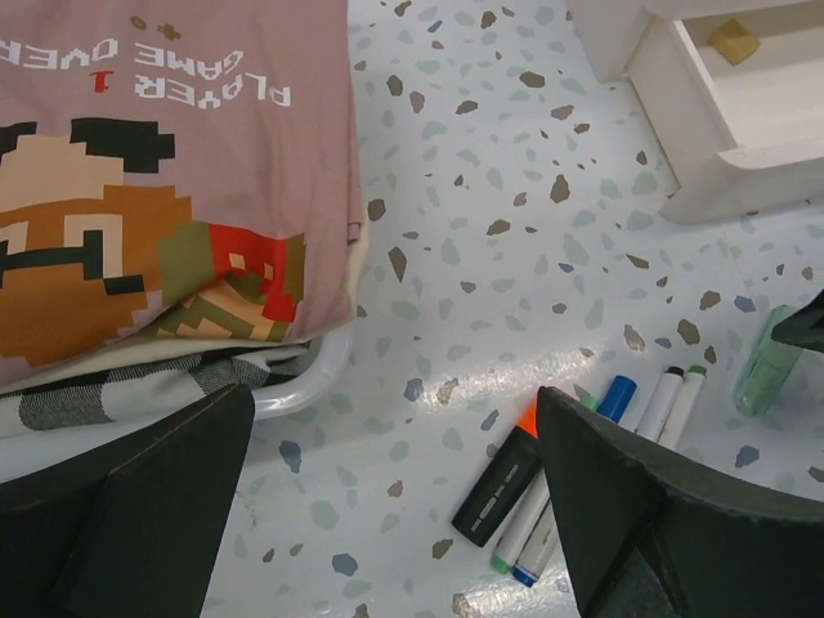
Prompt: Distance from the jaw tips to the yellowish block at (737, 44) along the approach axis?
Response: 34.6 cm.

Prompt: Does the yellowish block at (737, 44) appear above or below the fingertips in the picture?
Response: Above.

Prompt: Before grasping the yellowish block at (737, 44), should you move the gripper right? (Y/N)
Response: Y.

